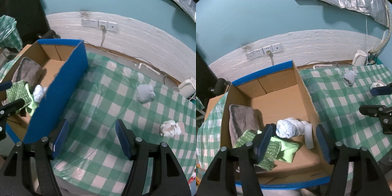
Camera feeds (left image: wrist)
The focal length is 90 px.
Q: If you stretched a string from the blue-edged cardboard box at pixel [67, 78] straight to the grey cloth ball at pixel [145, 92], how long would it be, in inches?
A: 8 in
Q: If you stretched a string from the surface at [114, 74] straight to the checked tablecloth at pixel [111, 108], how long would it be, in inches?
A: 4 in
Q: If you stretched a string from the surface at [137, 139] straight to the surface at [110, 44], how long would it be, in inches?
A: 35 in
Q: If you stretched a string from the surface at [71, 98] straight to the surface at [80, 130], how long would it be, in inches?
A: 4 in
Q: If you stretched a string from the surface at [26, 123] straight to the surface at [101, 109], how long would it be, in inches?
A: 10 in
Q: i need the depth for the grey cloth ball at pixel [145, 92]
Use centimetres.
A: 23 cm
